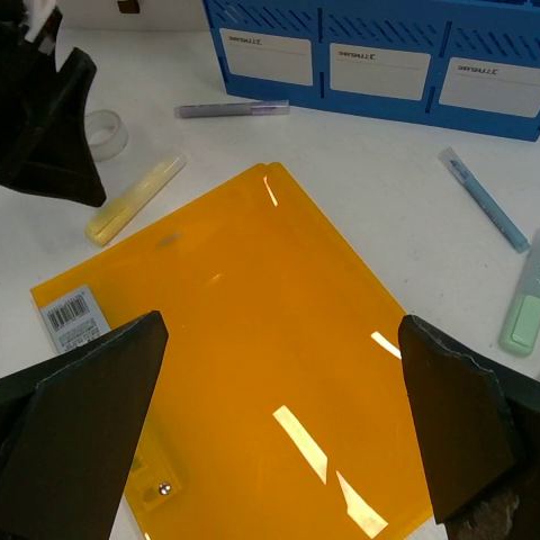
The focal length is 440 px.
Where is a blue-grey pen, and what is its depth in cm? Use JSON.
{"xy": [448, 156], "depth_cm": 41.7}
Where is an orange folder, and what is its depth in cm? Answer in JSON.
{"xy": [278, 435], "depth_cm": 31.6}
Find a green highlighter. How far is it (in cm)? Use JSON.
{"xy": [522, 323], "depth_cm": 33.0}
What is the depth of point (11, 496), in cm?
7.2
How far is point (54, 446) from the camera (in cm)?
8.4
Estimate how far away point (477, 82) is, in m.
0.378
